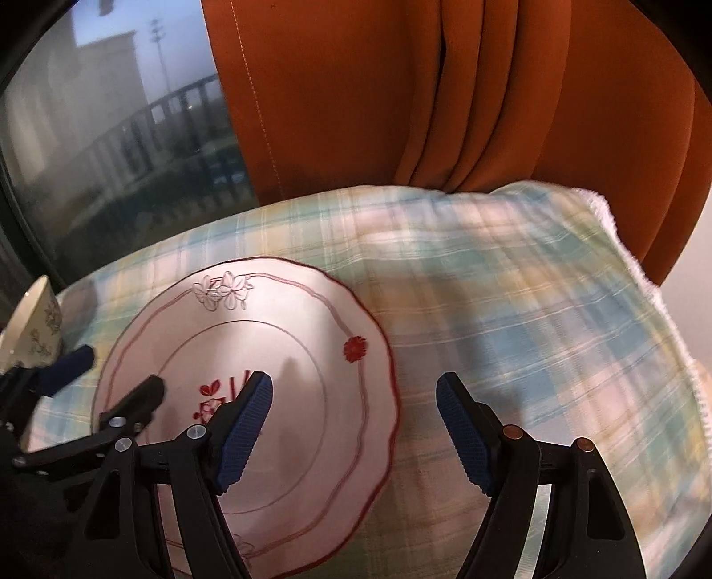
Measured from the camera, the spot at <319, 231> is 21.2 cm away.
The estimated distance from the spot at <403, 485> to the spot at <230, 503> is 8.4 cm.
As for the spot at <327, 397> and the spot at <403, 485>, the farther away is the spot at <327, 397>.
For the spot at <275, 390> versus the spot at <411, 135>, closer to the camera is the spot at <275, 390>.
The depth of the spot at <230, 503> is 9.9 cm.
